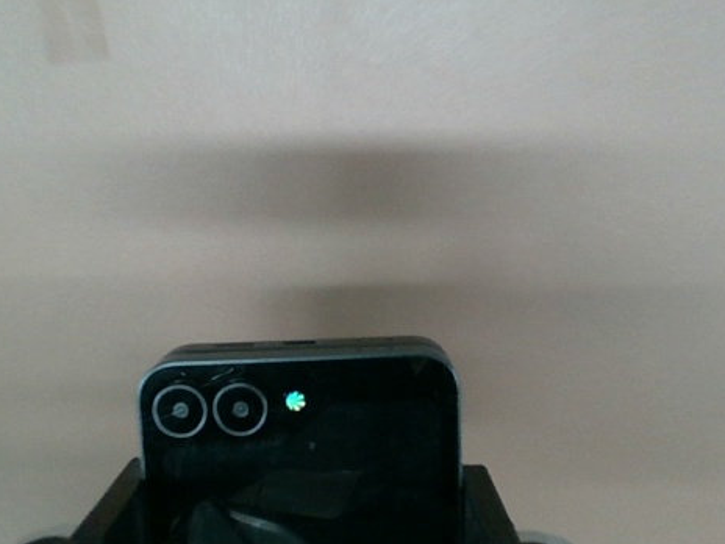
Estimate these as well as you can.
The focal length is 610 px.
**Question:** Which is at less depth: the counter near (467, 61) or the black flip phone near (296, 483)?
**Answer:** The black flip phone is closer.

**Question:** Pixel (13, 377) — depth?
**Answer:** I'd estimate 26.3 centimetres.

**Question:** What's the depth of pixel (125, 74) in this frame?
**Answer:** Looks like 22.5 centimetres.

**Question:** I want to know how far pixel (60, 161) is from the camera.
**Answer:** I'd estimate 23.5 centimetres.

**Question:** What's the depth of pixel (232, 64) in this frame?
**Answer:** 22.4 centimetres from the camera.

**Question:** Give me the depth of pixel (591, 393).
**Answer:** It's 26.4 centimetres away.

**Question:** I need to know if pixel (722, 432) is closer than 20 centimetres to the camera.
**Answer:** No

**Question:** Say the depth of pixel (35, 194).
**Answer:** I'd say 23.9 centimetres.

